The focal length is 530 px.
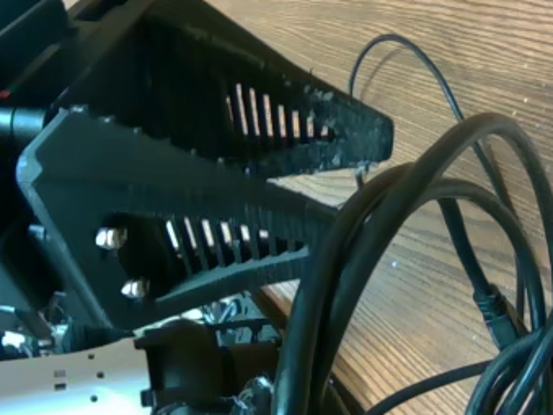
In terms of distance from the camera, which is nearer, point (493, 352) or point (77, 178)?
point (77, 178)

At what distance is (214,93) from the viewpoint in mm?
163

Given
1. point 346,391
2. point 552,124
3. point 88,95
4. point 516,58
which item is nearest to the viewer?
point 88,95

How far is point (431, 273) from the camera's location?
0.394 m

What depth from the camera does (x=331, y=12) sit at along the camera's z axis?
21.06 inches

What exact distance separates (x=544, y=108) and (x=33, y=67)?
293 mm

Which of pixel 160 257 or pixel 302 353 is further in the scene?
pixel 160 257

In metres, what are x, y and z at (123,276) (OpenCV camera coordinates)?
(-0.041, 0.019, 0.144)

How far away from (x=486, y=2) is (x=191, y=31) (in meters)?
0.288

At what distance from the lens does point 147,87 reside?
0.534ft

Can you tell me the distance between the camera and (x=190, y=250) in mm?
149

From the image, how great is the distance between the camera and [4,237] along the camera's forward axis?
130 mm

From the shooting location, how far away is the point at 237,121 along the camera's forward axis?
0.558 feet

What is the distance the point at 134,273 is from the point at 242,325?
0.413m

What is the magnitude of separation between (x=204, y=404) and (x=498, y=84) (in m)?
0.338

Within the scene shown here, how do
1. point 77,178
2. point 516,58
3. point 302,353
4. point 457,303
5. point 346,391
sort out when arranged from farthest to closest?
1. point 346,391
2. point 457,303
3. point 516,58
4. point 77,178
5. point 302,353

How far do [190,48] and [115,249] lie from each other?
2.43 inches

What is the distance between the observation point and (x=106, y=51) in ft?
0.463

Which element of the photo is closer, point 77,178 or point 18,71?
point 77,178

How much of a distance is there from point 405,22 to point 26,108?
14.89 inches

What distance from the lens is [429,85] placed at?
1.342 feet

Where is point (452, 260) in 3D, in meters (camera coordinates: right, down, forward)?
(0.128, 0.038, 0.377)

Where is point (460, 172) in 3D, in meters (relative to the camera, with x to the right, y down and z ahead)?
(0.134, -0.025, 0.378)
